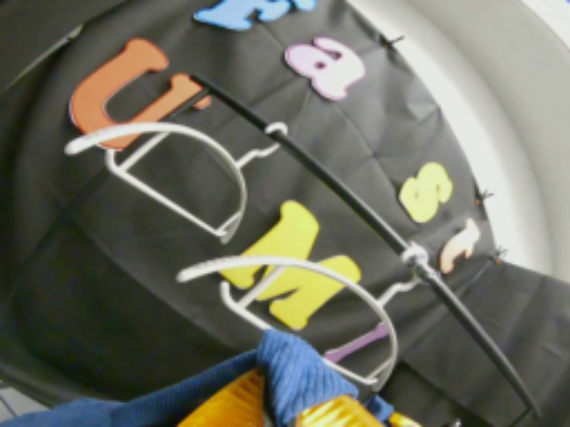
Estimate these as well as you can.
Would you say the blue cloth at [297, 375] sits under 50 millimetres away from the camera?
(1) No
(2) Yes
1
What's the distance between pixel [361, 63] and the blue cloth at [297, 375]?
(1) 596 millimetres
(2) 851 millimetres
2
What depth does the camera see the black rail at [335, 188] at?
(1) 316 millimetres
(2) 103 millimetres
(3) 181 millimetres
1
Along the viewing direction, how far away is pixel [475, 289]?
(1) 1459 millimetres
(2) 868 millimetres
2
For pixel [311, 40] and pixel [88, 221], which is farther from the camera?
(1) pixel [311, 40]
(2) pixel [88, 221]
1
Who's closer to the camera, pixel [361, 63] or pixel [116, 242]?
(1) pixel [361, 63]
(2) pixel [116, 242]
2
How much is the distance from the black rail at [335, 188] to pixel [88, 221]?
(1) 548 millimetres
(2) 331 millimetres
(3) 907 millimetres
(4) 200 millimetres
1
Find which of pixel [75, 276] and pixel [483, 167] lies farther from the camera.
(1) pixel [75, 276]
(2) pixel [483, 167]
2
